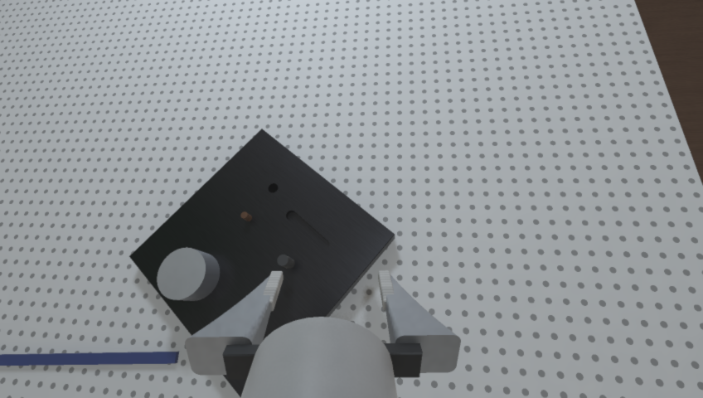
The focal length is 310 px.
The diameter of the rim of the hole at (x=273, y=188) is 10 mm.
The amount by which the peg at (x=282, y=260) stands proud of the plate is 18 mm.
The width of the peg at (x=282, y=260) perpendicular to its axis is 9 mm.
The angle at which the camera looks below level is 68 degrees.
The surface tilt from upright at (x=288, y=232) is 90 degrees.
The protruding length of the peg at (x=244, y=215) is 10 mm.
